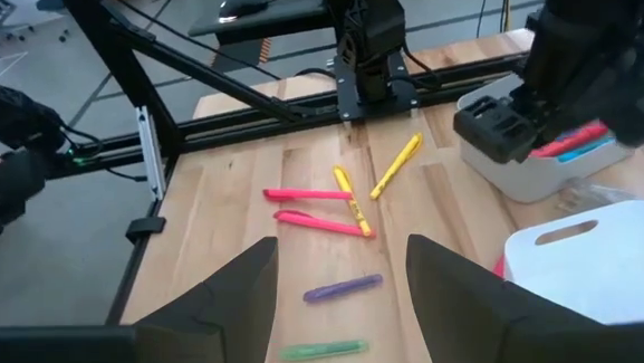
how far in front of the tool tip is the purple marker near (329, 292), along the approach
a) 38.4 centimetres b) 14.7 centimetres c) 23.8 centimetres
c) 23.8 centimetres
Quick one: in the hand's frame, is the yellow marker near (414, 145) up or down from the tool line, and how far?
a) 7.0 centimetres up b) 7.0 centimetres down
b) 7.0 centimetres down
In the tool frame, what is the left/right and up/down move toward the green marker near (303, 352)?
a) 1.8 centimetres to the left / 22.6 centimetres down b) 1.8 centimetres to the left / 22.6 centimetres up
a) 1.8 centimetres to the left / 22.6 centimetres down
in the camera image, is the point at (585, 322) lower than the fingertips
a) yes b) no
a) yes
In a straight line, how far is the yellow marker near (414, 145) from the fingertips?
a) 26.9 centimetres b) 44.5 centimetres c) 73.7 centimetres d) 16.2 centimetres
b) 44.5 centimetres
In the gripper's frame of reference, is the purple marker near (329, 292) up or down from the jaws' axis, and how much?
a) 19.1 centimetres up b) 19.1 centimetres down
b) 19.1 centimetres down
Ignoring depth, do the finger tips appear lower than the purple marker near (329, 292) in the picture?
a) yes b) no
b) no
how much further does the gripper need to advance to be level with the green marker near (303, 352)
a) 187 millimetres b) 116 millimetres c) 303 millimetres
a) 187 millimetres
